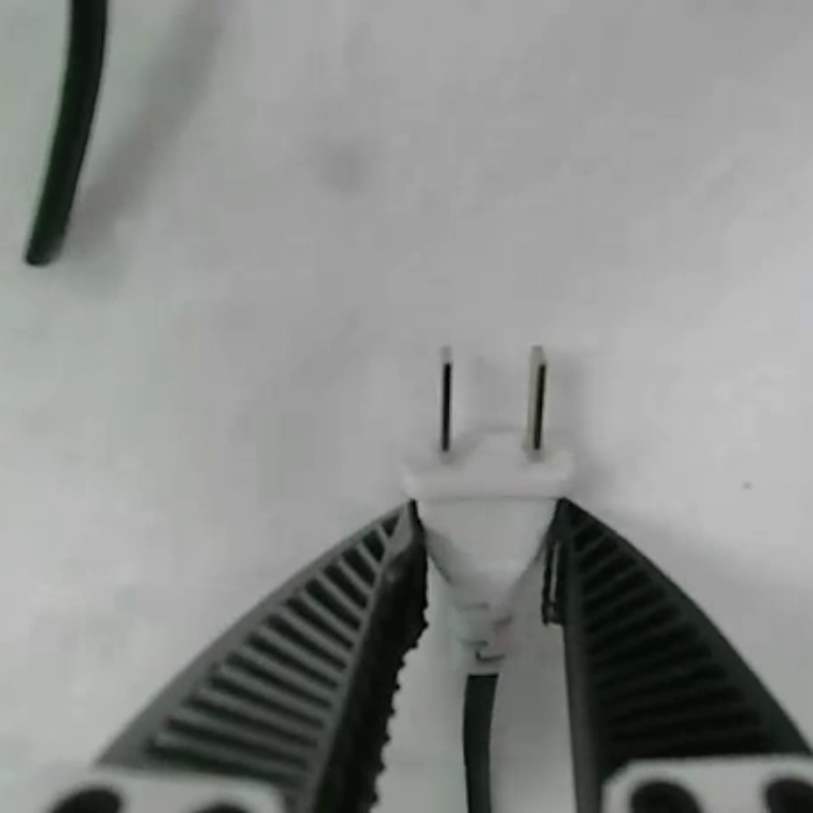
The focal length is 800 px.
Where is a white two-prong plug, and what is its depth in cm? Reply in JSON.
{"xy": [487, 492], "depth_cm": 11.9}
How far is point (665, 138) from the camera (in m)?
0.107
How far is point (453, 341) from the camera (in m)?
0.119
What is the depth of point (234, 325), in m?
0.120
